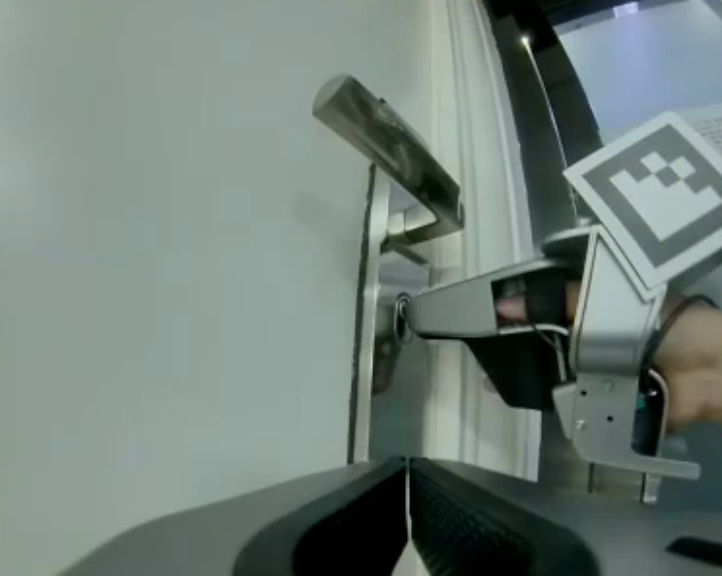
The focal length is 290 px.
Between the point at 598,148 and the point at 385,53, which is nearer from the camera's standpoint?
the point at 385,53

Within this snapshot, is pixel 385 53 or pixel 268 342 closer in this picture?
pixel 268 342

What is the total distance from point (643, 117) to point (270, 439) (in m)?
0.944

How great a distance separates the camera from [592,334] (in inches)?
3.48

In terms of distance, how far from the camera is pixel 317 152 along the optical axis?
7.67 inches

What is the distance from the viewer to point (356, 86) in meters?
0.116

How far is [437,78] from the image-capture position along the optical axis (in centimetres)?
34.4

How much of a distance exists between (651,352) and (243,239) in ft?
0.639

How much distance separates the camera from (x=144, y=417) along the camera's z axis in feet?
0.337

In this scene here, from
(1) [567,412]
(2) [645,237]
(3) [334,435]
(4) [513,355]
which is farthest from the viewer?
(3) [334,435]

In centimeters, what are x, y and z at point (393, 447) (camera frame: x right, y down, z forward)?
(2.0, 11.0, 18.3)

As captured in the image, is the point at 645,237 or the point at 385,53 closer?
the point at 645,237

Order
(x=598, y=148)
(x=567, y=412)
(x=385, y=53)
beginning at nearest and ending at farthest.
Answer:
(x=567, y=412), (x=385, y=53), (x=598, y=148)

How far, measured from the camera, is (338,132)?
0.132 m

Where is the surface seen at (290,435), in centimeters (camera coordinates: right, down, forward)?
(-4.0, 7.8, 14.6)

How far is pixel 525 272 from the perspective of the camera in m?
0.121

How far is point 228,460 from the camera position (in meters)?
0.121

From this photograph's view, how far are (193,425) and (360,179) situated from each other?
0.191 metres

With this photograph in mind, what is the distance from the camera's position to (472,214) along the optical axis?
28.1 centimetres

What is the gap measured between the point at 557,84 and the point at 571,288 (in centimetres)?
95.6

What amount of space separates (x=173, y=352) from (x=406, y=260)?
0.541ft

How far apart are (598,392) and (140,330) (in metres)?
0.195

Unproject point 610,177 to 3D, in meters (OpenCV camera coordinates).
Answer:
(0.097, -0.047, 0.089)
